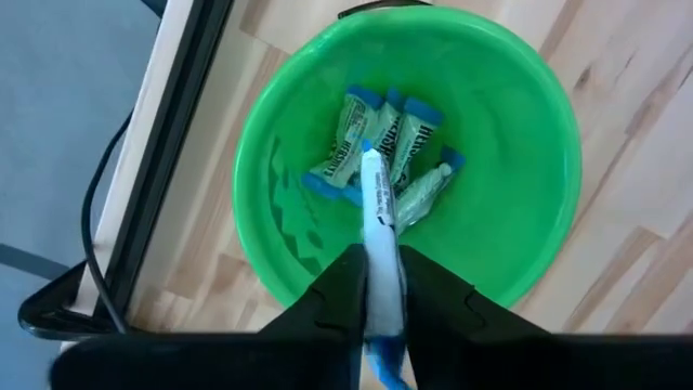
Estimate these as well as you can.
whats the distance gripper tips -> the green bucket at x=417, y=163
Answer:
18.1 centimeters.
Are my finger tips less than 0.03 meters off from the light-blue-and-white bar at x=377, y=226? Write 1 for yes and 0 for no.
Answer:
1
